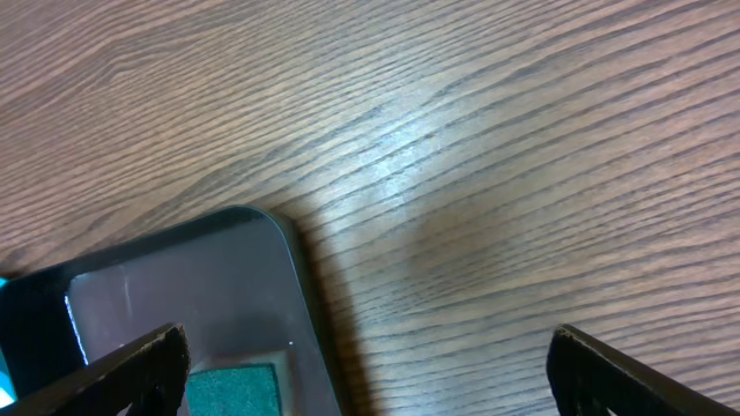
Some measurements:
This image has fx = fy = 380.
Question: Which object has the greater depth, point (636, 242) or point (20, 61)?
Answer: Point (20, 61).

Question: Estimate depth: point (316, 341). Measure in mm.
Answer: 219 millimetres.

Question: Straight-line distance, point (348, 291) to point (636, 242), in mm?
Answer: 160 millimetres.

